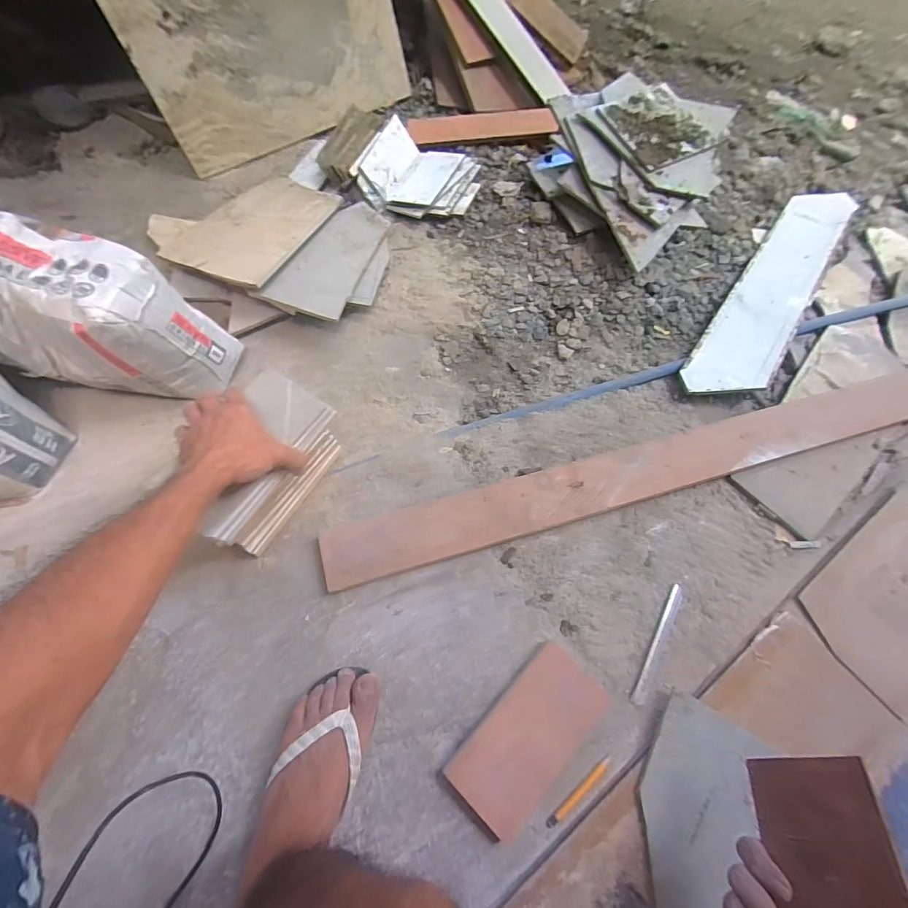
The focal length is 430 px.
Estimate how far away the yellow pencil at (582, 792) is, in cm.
51.6
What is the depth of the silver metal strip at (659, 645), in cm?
60.2
